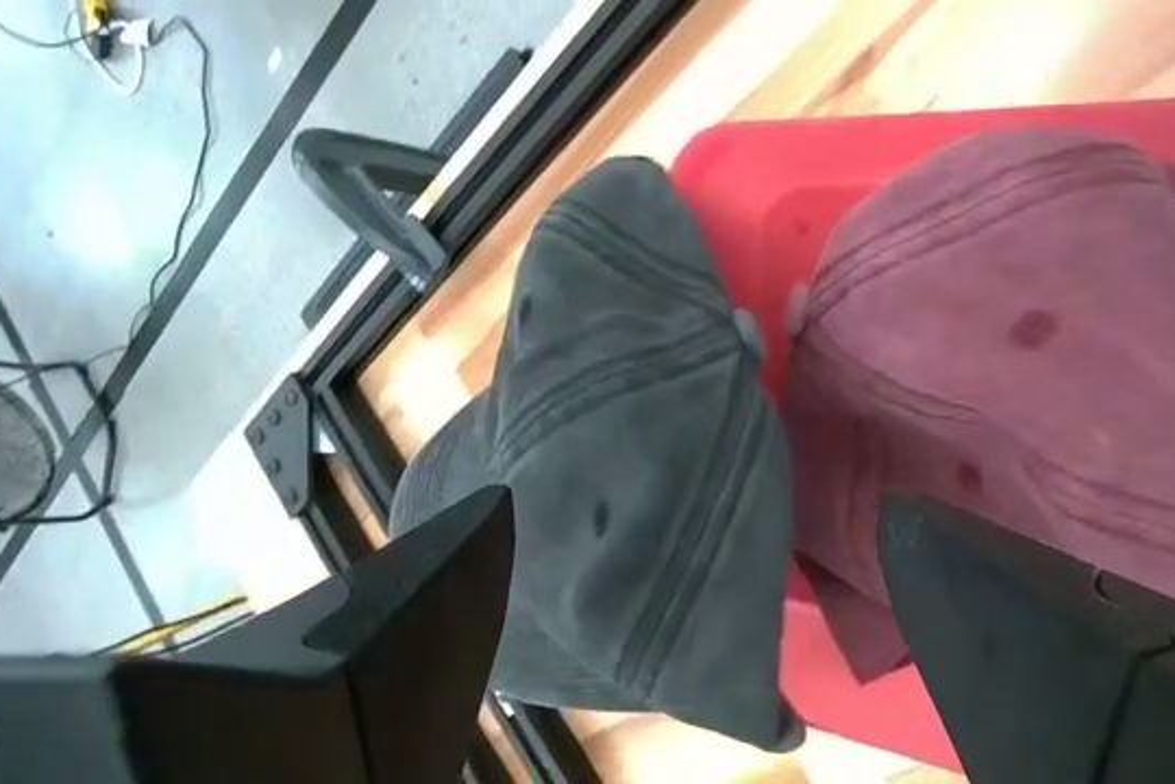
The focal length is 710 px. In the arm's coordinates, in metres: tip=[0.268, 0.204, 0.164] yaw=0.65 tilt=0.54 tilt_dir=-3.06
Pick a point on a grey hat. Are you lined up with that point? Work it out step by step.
Grey hat: pixel (623, 425)
Where the gripper would land: (846, 438)
Offset right in the picture ≈ -0.050 m
Offset up in the picture ≈ 0.007 m
Picture right, in the arm's axes = (cos(yaw), sin(yaw)) = (cos(0.65), sin(0.65)) = (0.796, 0.605)
Picture up, in the arm's axes = (-sin(yaw), cos(yaw)) = (-0.605, 0.796)
Move = offset right · picture right + offset up · picture up = -0.050 · (0.796, 0.605) + 0.007 · (-0.605, 0.796) = (-0.044, -0.025) m
Target = tip + move = (0.268, 0.204) + (-0.044, -0.025) = (0.224, 0.179) m
Distance to move = √((-0.044)² + (-0.025)²) = 0.051 m
Lined up (within 0.02 m)? 0.051 ≥ 0.02, so no
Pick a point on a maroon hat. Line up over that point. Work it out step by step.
Maroon hat: pixel (1058, 366)
Where the gripper would land: (846, 438)
Offset right in the picture ≈ 0.053 m
Offset up in the picture ≈ 0.022 m
Picture right, in the arm's axes = (cos(yaw), sin(yaw)) = (cos(0.65), sin(0.65)) = (0.796, 0.605)
Picture up, in the arm's axes = (-sin(yaw), cos(yaw)) = (-0.605, 0.796)
Move = offset right · picture right + offset up · picture up = 0.053 · (0.796, 0.605) + 0.022 · (-0.605, 0.796) = (0.029, 0.050) m
Target = tip + move = (0.268, 0.204) + (0.029, 0.050) = (0.297, 0.254) m
Distance to move = √(0.029² + 0.050²) = 0.058 m
Lined up to begin with (within 0.02 m)? 0.058 ≥ 0.02, so no
